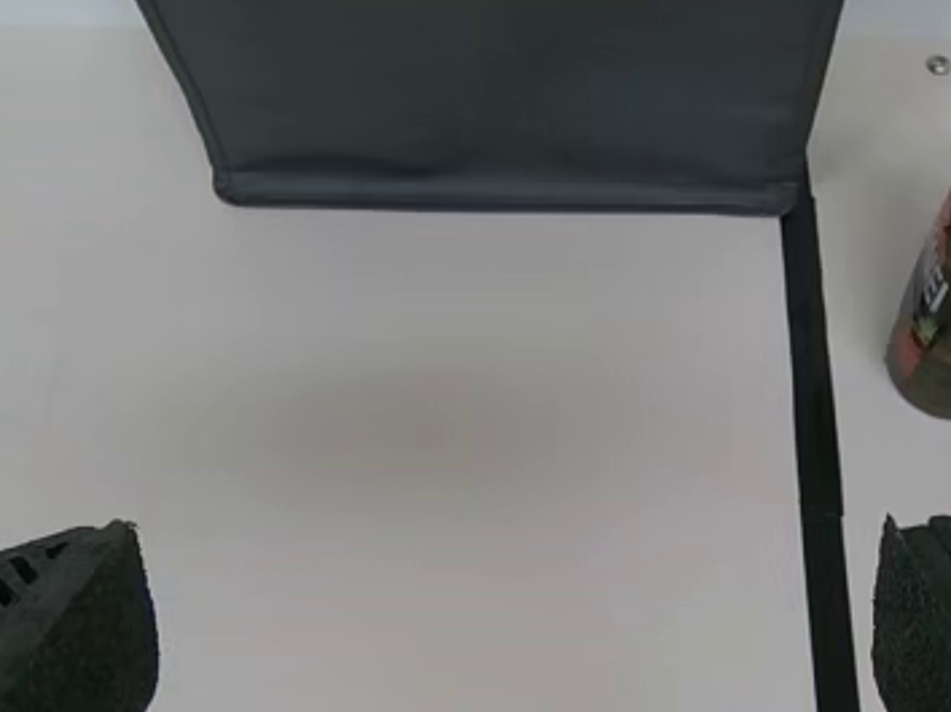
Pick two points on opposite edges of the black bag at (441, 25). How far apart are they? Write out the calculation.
Real size ≈ 29.3 cm
Edge pixels: (151, 25), (834, 25)
Apparent size = 834 − 151 = 683 px
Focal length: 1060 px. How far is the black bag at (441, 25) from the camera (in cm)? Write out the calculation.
Distance = focal length × real size ÷ apparent size = 1060 × 29.3 ÷ 683 = 45.5 cm
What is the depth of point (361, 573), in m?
0.458
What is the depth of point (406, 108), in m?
0.491
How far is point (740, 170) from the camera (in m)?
0.527
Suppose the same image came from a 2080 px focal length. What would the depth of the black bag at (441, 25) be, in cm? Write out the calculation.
Distance = focal length × real size ÷ apparent size = 2080 × 29.3 ÷ 683 = 89.2 cm
